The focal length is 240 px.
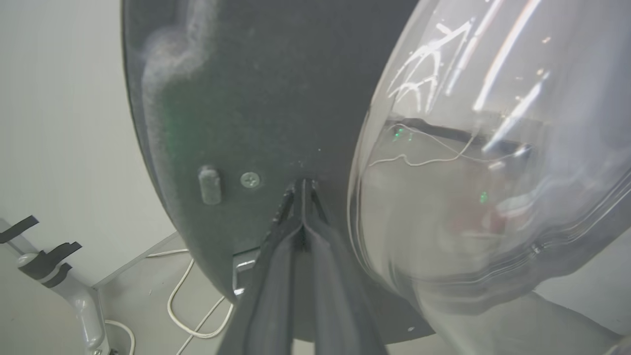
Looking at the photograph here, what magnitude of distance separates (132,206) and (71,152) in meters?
0.209

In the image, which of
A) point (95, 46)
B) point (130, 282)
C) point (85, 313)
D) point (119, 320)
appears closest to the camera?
point (95, 46)

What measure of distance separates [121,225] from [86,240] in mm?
79

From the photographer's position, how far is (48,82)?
1.329 ft

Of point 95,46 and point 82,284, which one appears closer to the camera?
point 95,46

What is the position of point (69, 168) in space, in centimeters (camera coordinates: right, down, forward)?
(-50.6, -0.5, 48.4)

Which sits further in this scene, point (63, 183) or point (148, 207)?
point (148, 207)

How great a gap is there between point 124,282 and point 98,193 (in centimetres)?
35.0

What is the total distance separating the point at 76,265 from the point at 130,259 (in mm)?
137

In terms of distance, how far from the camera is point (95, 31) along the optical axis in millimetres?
427

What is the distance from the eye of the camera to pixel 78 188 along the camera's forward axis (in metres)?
0.510

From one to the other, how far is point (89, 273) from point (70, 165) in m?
0.301

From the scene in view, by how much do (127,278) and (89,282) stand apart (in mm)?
145

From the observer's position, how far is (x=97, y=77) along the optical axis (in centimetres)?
46.1

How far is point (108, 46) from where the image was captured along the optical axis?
1.489 ft

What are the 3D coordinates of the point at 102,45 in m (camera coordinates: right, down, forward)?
(-0.403, -0.242, 0.446)

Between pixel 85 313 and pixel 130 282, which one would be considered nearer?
pixel 85 313

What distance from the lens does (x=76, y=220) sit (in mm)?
528

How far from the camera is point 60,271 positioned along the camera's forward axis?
52.1 centimetres

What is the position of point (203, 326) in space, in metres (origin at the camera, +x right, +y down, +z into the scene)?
(-0.267, 0.382, 0.584)

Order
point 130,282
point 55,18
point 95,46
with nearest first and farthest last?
point 55,18 < point 95,46 < point 130,282

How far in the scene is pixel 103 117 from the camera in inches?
19.69

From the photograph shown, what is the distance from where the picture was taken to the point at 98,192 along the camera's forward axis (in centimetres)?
54.9
